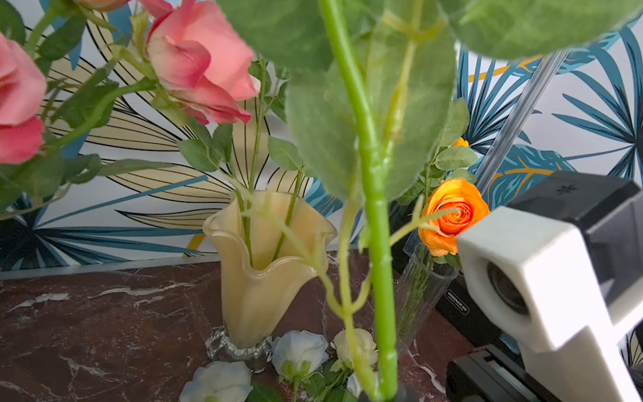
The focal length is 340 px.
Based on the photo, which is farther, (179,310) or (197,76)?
(179,310)

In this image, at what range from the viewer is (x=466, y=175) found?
387 millimetres

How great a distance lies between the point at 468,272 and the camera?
0.363ft

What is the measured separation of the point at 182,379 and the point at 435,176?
41.6 centimetres

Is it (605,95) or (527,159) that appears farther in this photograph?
(527,159)

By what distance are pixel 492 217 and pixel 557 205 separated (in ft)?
0.069

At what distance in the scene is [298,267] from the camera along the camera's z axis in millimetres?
388

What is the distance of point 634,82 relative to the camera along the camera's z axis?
58.3cm

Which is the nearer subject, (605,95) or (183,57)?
(183,57)

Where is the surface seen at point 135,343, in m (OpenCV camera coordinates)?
(-0.243, 0.181, 0.515)

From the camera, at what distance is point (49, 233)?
0.560 meters

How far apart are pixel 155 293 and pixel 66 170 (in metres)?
0.371

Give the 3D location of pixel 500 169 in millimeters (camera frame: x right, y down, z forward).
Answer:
(489, -81, 857)

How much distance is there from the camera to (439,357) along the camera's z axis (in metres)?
0.624

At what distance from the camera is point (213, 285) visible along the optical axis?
0.619 m

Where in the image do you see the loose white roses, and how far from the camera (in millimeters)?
[215,388], 437 millimeters

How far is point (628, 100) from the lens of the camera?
23.30 inches

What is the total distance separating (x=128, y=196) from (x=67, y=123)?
0.364 metres
